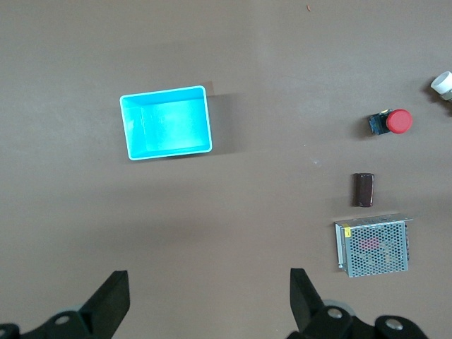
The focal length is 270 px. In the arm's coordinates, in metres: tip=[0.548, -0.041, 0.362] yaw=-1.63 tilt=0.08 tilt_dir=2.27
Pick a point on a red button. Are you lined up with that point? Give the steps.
Red button: at (399, 121)
Going straight down, the gripper lands at: (234, 176)
Gap right in the picture ≈ 0.270 m
Gap up in the picture ≈ 0.098 m
Picture right, in the arm's axes = (cos(yaw), sin(yaw)) = (cos(-1.63), sin(-1.63)) = (-0.059, -0.998)
Picture up, in the arm's axes = (-sin(yaw), cos(yaw)) = (0.998, -0.059)
Move = gap right · picture right + gap up · picture up = 0.270 · (-0.059, -0.998) + 0.098 · (0.998, -0.059) = (0.082, -0.275) m
Target = tip + move = (0.548, -0.041) + (0.082, -0.275) = (0.630, -0.316) m
Distance to move = √(0.082² + (-0.275)²) = 0.287 m
Lined up (within 0.02 m)? 0.287 ≥ 0.02, so no
